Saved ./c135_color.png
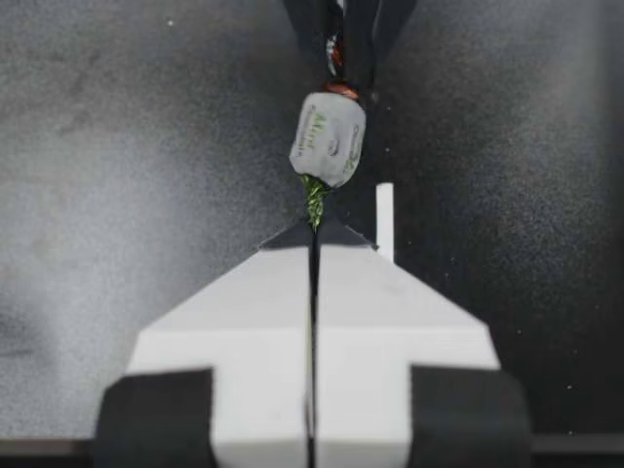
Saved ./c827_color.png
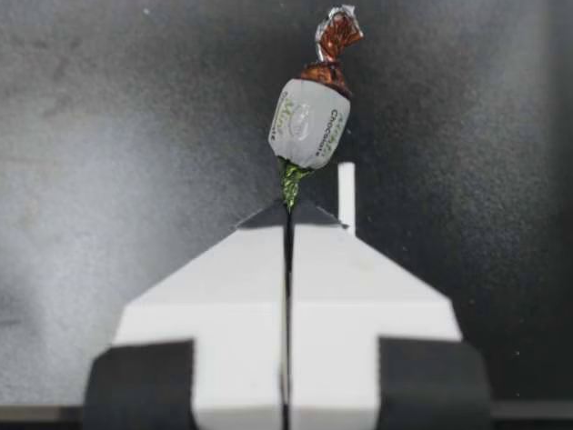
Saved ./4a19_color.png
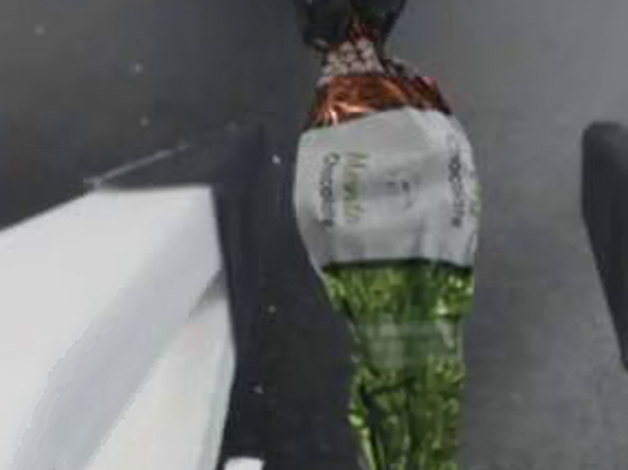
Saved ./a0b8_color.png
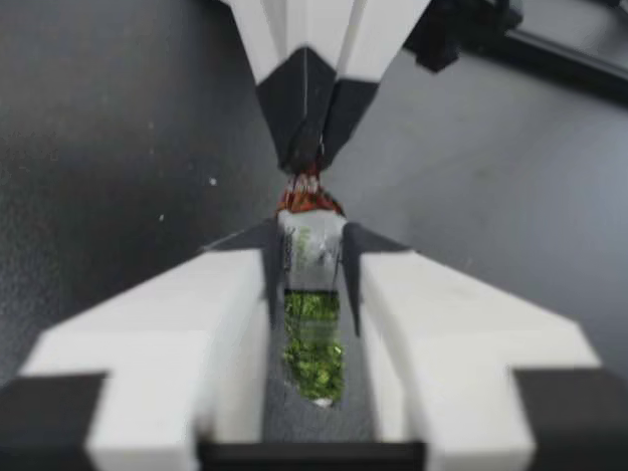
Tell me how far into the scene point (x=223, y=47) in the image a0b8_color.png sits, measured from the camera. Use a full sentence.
Seen from the camera, point (x=223, y=47) in the image a0b8_color.png lies at a depth of 453 millimetres.
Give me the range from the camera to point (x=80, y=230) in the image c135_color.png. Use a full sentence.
The picture puts point (x=80, y=230) in the image c135_color.png at a depth of 363 millimetres.
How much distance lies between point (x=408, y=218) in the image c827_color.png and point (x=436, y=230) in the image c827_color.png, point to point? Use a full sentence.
The estimated distance from point (x=436, y=230) in the image c827_color.png to point (x=408, y=218) in the image c827_color.png is 17 millimetres.
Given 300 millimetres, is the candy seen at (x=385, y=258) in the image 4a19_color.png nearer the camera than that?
yes
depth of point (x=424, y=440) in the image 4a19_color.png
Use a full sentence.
The camera sees point (x=424, y=440) in the image 4a19_color.png at a depth of 144 millimetres.
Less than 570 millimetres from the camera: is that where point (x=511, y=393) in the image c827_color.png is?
yes
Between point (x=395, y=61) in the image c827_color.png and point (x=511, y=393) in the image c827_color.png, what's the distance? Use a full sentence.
In the real scene, point (x=395, y=61) in the image c827_color.png and point (x=511, y=393) in the image c827_color.png are separated by 211 millimetres, point to point.
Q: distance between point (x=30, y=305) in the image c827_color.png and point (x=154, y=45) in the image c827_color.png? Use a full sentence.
As the crow flies, point (x=30, y=305) in the image c827_color.png to point (x=154, y=45) in the image c827_color.png is 183 millimetres.
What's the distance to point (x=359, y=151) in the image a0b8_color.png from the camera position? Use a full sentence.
The camera is separated from point (x=359, y=151) in the image a0b8_color.png by 447 millimetres.
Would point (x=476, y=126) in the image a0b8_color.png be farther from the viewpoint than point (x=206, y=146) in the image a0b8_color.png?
yes
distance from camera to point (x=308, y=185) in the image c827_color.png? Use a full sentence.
The range from the camera to point (x=308, y=185) in the image c827_color.png is 356 millimetres.
